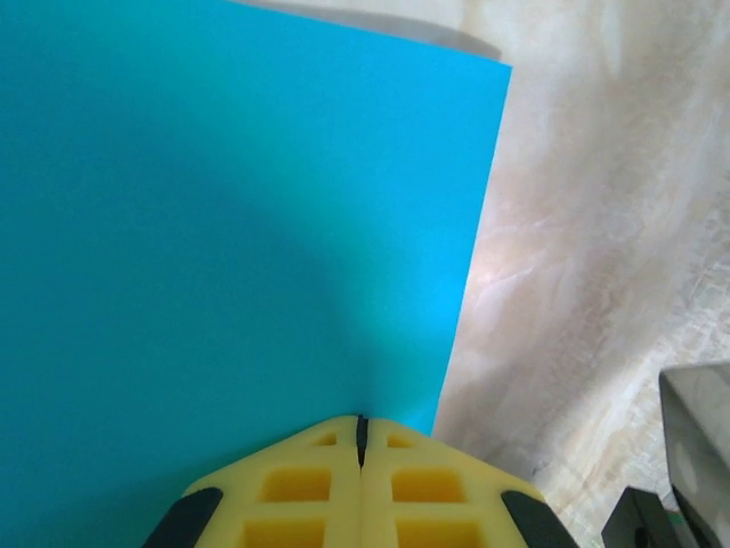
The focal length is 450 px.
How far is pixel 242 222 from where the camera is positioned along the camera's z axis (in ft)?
0.200

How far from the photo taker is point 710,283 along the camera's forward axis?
0.236 meters

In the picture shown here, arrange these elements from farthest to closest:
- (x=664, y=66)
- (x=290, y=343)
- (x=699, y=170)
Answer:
(x=699, y=170) → (x=664, y=66) → (x=290, y=343)

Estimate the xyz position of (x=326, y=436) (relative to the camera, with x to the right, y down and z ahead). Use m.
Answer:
(-0.006, 0.029, 0.082)

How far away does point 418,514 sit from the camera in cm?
5.9

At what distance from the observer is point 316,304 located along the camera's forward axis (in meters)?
0.074

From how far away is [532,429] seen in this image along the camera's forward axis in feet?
0.515

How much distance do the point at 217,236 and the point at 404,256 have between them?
0.117 feet

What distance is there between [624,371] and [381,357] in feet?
0.531

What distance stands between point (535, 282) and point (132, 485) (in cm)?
10.1

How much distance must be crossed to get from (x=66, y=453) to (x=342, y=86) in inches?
2.42

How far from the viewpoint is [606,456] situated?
23.6cm

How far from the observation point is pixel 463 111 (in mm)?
79

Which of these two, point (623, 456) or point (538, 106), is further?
point (623, 456)

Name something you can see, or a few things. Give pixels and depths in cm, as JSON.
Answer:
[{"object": "sheet", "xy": [218, 228], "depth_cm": 5.9}]

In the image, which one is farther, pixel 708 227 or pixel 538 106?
pixel 708 227

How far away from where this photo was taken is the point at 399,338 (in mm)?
90

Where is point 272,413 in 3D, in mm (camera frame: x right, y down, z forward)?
(-15, 23, 77)
